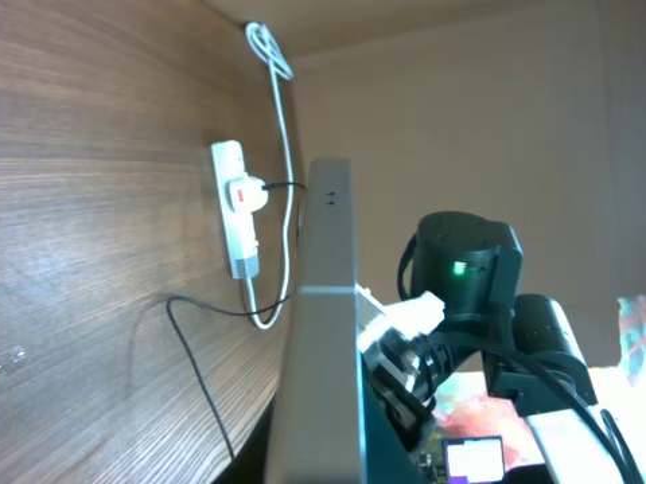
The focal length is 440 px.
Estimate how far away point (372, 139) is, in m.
0.970
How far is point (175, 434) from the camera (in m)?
0.487
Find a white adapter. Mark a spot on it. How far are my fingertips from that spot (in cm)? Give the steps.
Where the fingertips would meet: pixel (326, 397), depth ~ 9.5 cm
White adapter: pixel (241, 190), depth ~ 61.5 cm
Forward = object depth - fingertip depth = 61.5 - 9.5 = 52.0 cm
Right of the fingertips ~ -12.5 cm
Down from the fingertips ~ -10.8 cm
Straight-line distance = sqrt(forward**2 + right**2 + down**2) = sqrt(52.0**2 + (-12.5)**2 + (-10.8)**2) = 54.6 cm
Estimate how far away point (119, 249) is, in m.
0.433
